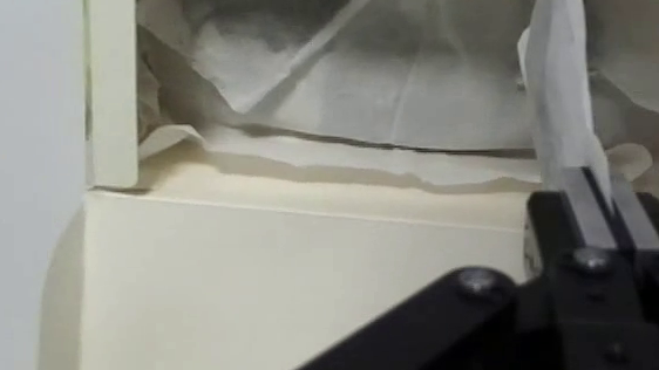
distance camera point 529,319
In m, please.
Maybe 0.120 m.

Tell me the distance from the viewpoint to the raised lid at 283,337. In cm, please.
I'd say 33.1 cm.

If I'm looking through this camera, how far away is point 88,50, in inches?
Roughly 11.9 in.

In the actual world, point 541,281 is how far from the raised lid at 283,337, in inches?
Close to 8.3 in.

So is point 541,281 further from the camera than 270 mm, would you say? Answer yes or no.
no

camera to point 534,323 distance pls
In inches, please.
That's 4.7 in.

